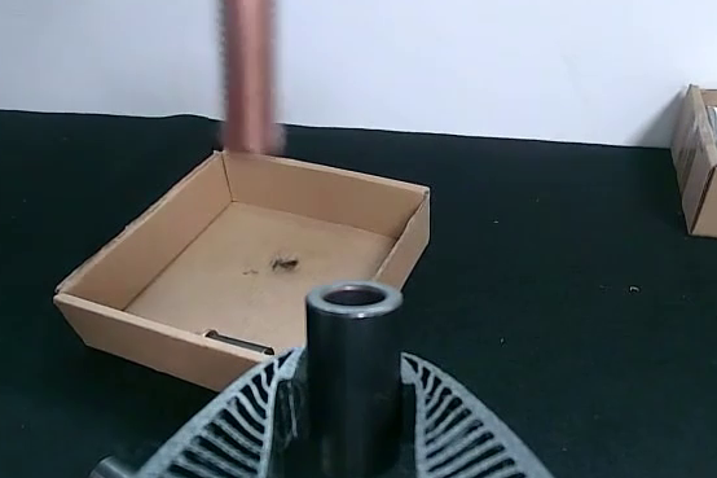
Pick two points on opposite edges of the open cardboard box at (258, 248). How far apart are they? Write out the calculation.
Real span ≈ 19.8 cm
Edge pixels: (87, 345), (384, 177)
Apparent span = sqrt((384 - 87)^2 + (345 - 177)^2) = 341 px
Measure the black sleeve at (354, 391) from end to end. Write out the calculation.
Real span ≈ 4.1 cm
Edge pixels: (354, 281), (354, 477)
Apparent span = 477 - 281 = 196 px
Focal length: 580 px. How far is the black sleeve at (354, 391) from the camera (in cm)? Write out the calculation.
Distance = focal length * real span / apparent span = 580 * 4.1 / 196 = 12.1 cm
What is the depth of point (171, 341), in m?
0.283
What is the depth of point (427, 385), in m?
0.119
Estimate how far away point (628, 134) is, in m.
0.461
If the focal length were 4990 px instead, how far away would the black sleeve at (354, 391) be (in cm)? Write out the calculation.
Distance = focal length * real span / apparent span = 4990 * 4.1 / 196 = 104.4 cm
